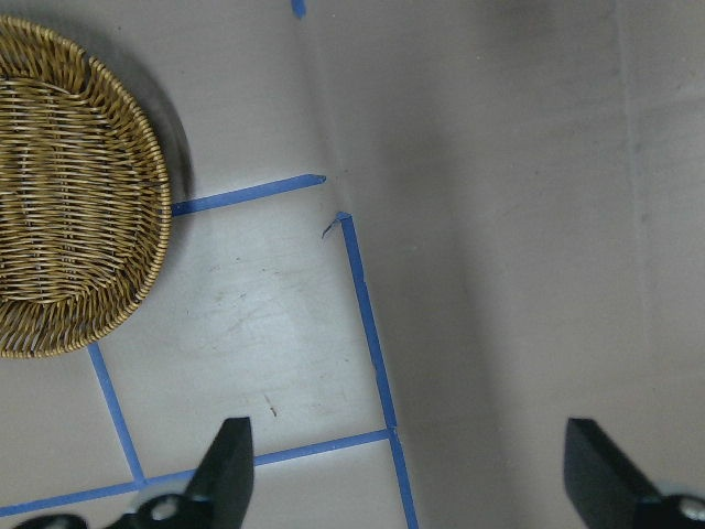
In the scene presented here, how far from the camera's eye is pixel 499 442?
46.4 cm

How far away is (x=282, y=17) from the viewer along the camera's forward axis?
15.11 inches

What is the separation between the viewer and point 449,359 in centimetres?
44.5

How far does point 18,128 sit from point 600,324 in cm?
49.9

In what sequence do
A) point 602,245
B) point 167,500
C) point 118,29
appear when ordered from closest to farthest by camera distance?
point 167,500 → point 118,29 → point 602,245

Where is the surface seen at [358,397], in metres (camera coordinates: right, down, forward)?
(0.003, 0.115, 0.450)

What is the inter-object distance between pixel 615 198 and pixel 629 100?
0.254 ft

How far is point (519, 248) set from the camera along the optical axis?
42.6cm

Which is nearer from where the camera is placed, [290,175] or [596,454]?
[596,454]

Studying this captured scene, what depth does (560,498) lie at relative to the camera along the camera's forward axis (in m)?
0.478

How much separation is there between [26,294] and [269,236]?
0.204 meters

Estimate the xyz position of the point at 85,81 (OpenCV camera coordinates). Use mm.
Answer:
(-195, -134, 368)

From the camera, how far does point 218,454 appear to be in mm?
127

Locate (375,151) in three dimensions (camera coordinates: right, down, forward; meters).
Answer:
(0.016, -0.091, 0.406)

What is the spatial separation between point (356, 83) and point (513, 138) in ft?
0.434

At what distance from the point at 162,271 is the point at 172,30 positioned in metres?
0.187

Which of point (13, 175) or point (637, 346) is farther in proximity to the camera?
point (637, 346)

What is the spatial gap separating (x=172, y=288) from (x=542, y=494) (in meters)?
0.384

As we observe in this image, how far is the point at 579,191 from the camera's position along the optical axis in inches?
16.44

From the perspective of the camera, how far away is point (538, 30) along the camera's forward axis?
0.391 meters

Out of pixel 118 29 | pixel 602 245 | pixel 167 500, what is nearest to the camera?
pixel 167 500

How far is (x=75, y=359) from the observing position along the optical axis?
17.17 inches
